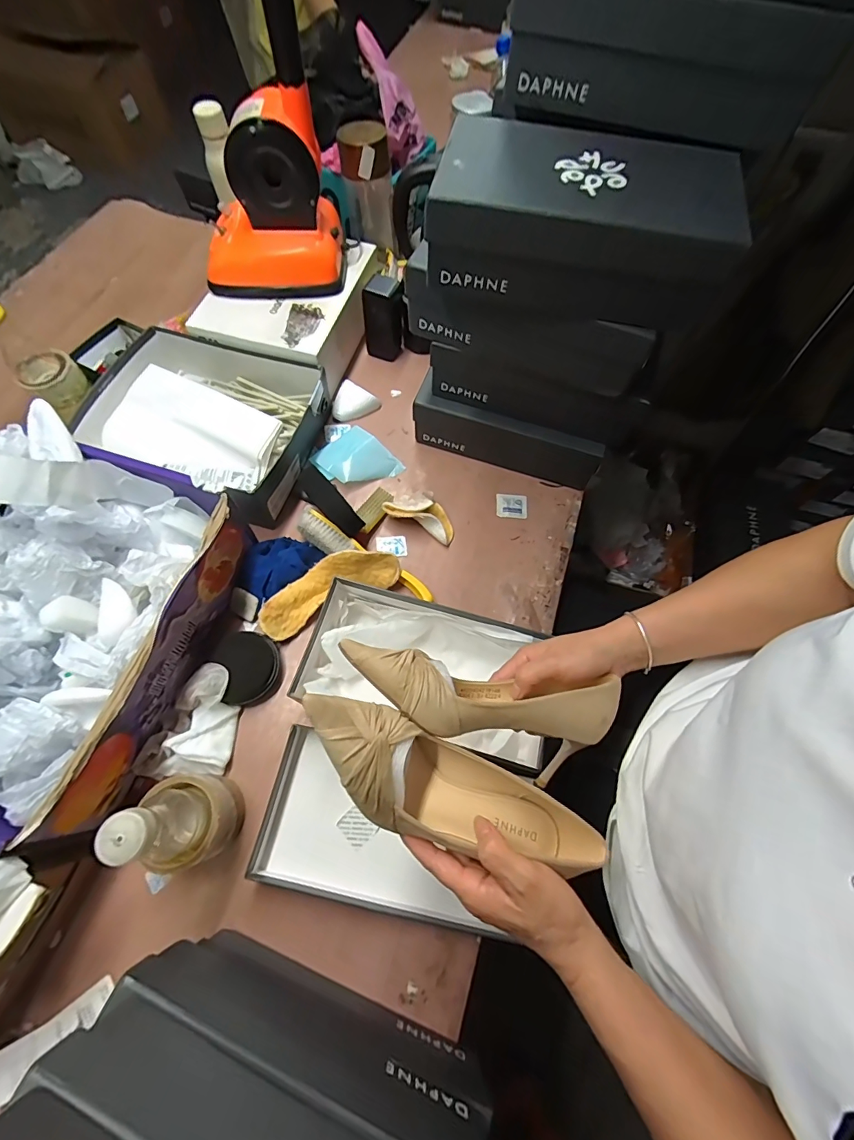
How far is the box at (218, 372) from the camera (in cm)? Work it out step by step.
Endpoints: (107, 371), (310, 458)
Actual size ~ 34.9 cm
Size in the image = sqrt((310 - 107)**2 + (458 - 371)**2) = 221 px
Focal length ~ 450 px
Distance from the camera = focal length * actual size / size in the image = 450 * 34.9 / 221 = 71.1 cm
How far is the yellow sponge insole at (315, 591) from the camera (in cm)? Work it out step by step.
Endpoints: (257, 626), (394, 556)
Actual size ~ 21.3 cm
Size in the image = sqrt((394 - 257)**2 + (626 - 556)**2) = 154 px
Distance from the camera = focal length * actual size / size in the image = 450 * 21.3 / 154 = 62.2 cm
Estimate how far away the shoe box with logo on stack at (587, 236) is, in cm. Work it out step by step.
Endpoints: (426, 203), (749, 248)
Actual size ~ 34.5 cm
Size in the image = sqrt((749 - 426)**2 + (248 - 203)**2) = 326 px
Distance from the camera = focal length * actual size / size in the image = 450 * 34.5 / 326 = 47.6 cm
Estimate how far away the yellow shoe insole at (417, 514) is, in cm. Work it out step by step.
Endpoints: (383, 503), (453, 539)
Actual size ~ 12.0 cm
Size in the image = sqrt((453 - 383)**2 + (539 - 503)**2) = 79 px
Distance from the camera = focal length * actual size / size in the image = 450 * 12.0 / 79 = 68.4 cm
